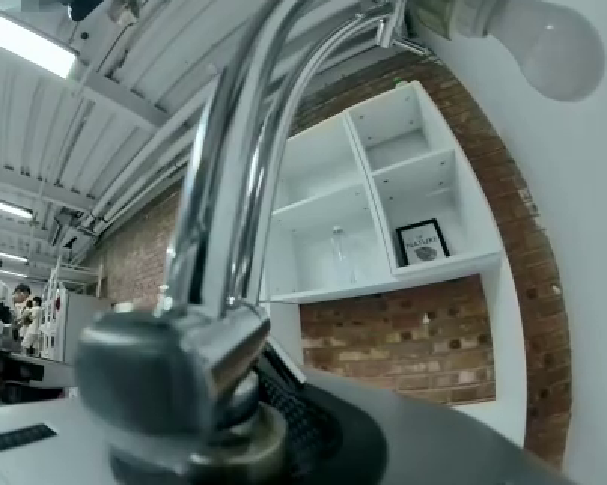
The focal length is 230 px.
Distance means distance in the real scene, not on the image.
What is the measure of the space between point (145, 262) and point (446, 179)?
2.313 m

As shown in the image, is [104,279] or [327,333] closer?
[327,333]

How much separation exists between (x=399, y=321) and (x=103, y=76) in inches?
94.51

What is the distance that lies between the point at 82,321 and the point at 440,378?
2906 millimetres

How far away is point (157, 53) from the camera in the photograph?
3.656 ft

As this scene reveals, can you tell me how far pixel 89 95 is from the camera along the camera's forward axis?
3.350 feet

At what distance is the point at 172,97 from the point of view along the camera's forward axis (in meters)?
1.474

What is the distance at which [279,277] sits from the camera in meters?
0.850

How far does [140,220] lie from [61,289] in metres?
1.203

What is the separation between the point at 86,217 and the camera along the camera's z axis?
2.163m

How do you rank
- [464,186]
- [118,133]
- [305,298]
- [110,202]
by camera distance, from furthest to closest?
[110,202], [118,133], [305,298], [464,186]

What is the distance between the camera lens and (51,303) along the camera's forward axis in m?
1.618

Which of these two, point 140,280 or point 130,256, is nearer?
point 140,280

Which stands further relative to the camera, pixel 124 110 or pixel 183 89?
pixel 183 89

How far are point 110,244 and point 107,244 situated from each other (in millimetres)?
190

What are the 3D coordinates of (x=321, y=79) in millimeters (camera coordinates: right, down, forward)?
(155, -1083, 1358)

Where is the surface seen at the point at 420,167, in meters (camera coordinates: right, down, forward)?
(0.362, -0.225, 0.664)

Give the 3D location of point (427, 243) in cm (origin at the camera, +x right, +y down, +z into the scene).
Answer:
(42.7, 0.0, 76.3)

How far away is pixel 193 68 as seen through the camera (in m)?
1.309

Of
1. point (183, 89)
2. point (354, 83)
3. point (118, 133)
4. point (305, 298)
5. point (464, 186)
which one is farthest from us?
point (118, 133)

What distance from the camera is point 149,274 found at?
5.679ft

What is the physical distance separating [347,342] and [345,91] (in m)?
1.343

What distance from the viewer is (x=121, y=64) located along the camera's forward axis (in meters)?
1.071
